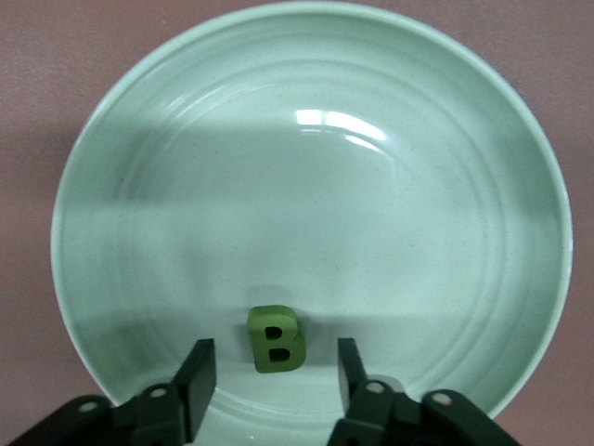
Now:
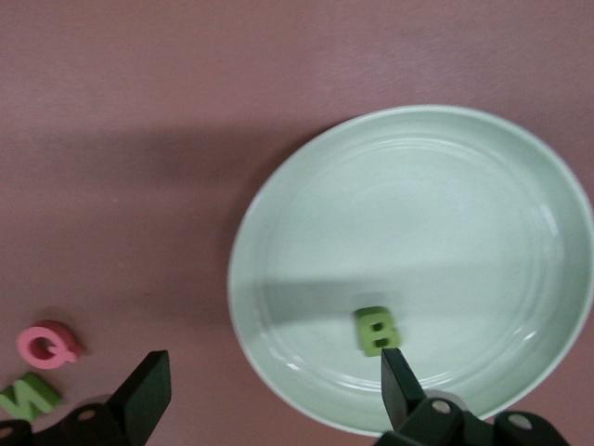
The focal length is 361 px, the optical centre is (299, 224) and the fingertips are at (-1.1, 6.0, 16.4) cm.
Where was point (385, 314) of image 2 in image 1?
[285, 317]
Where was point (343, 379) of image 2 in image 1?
[229, 401]
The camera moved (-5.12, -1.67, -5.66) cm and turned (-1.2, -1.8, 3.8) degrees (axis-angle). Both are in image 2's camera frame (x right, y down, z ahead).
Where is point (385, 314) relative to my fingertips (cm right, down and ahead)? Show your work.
Same point in image 1: (285, 317)
Lens distortion: small
With the camera's turn undone = (285, 317) rotated by (1.2, 1.8, -3.8) degrees = (302, 309)
Shift in x = 302 - 385 = -83 px
Pixels from centre = 302 - 299 = 3 px
Depth = (focal length × move right - pixels from centre × move ahead) / shift = (361 × (-5.12) - 3 × (-5.66)) / (-83) = (-1848.32 - (-16.98)) / (-83) = -1831.34 / (-83) = 22.1 cm
Right of the camera = (x - centre x) × depth / focal length = (385 - 299) × 22.1 / 361 = 5.3 cm
Down from the camera = (y - centre y) × depth / focal length = (314 - 224) × 22.1 / 361 = 5.5 cm
Offset = (right, down, depth) - fingertips = (5.3, 5.5, 22.1) - (-1.1, 6.0, 16.4) = (6.4, -0.5, 5.7) cm
Between the fingers? no
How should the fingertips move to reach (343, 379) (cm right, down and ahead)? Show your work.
Same point in image 1: (229, 401)
Lens distortion: small
With the camera's turn undone = (229, 401) rotated by (1.2, 1.8, -3.8) degrees = (253, 395)
Shift in x = 253 - 343 = -90 px
Pixels from centre = 253 - 299 = -46 px
Depth = (focal length × move right - pixels from centre × move ahead) / shift = (361 × (-5.12) - (-46) × (-5.66)) / (-90) = (-1848.32 - 260.36) / (-90) = -2108.68 / (-90) = 23.4 cm
Right of the camera = (x - centre x) × depth / focal length = (343 - 299) × 23.4 / 361 = 2.9 cm
Down from the camera = (y - centre y) × depth / focal length = (379 - 224) × 23.4 / 361 = 10.0 cm
Offset = (right, down, depth) - fingertips = (2.9, 10.0, 23.4) - (-1.1, 6.0, 16.4) = (4.0, 4.0, 7.0) cm
Between the fingers? no
